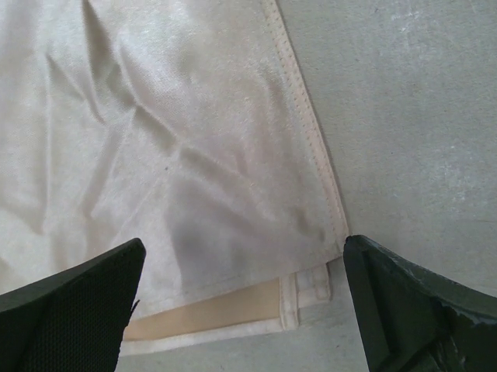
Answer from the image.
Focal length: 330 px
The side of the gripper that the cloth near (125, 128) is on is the left.
